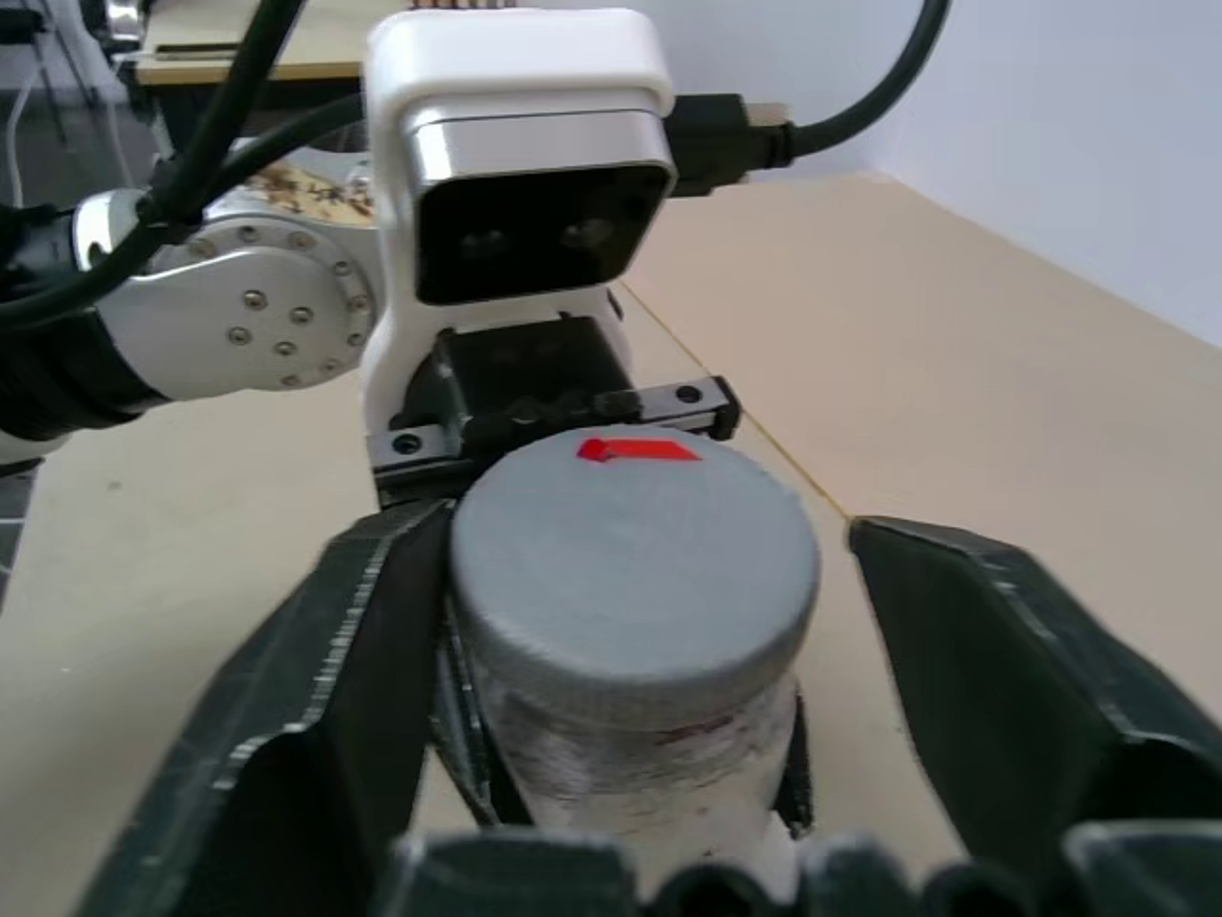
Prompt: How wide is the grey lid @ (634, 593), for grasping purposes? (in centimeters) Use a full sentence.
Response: The width across the grey lid @ (634, 593) works out to 4.5 cm.

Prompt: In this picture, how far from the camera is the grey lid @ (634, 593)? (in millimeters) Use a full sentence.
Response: The distance from the camera to the grey lid @ (634, 593) is 90 mm.

